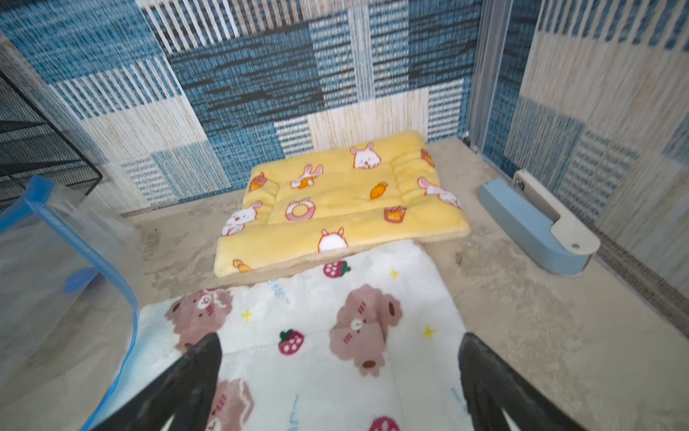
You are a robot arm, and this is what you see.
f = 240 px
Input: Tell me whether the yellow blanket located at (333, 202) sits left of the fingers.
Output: Yep.
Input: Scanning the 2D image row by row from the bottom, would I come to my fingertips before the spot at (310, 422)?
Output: Nope.
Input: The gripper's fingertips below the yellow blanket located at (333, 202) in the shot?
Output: Yep.
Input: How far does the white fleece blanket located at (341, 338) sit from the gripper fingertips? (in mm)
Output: 164 millimetres.
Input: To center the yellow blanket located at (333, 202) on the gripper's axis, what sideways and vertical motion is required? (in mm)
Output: 15 millimetres left / 74 millimetres down.
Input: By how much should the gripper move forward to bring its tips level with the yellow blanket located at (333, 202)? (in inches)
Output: 11.8 inches.
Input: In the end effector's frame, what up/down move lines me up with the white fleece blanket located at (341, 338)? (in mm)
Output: 127 millimetres down.
